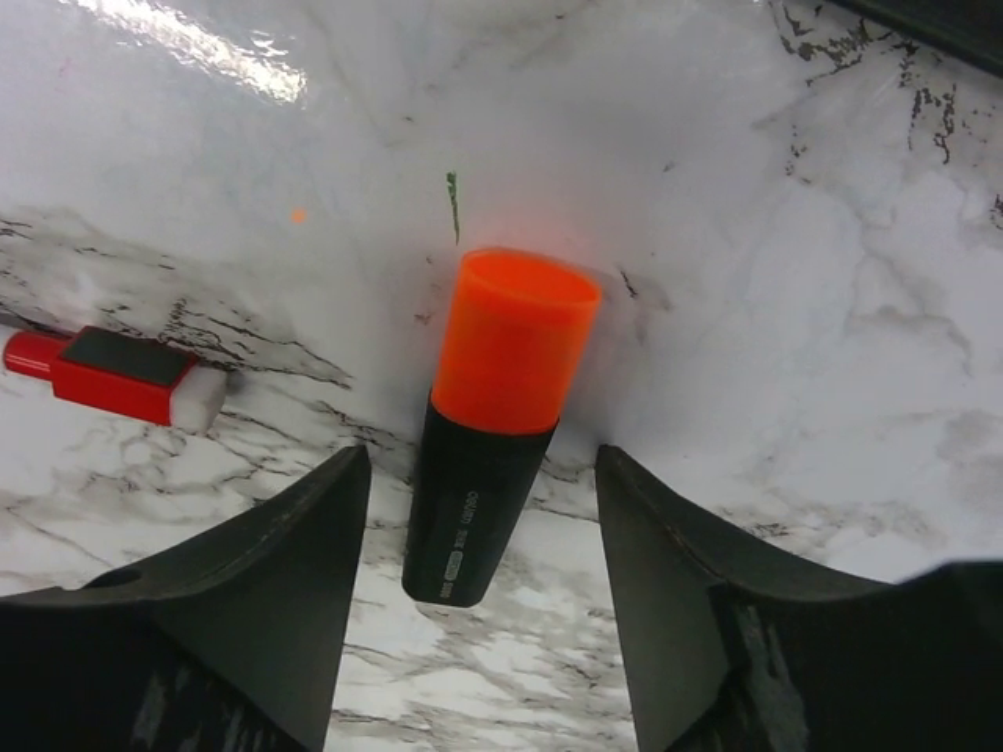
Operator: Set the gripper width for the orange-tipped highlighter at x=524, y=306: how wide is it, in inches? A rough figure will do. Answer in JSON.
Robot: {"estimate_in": 1}
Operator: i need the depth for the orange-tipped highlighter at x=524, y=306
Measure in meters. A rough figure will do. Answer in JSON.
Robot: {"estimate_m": 0.11}
